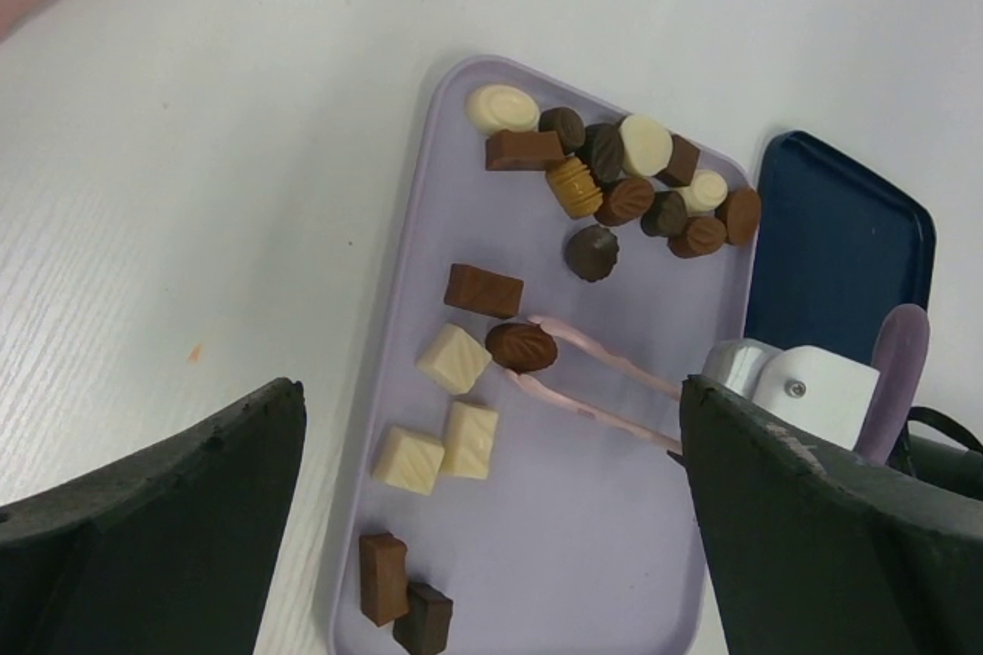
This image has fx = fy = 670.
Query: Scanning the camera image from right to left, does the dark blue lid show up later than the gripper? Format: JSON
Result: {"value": "no"}
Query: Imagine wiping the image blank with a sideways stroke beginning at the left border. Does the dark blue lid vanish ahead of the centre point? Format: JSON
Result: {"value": "no"}
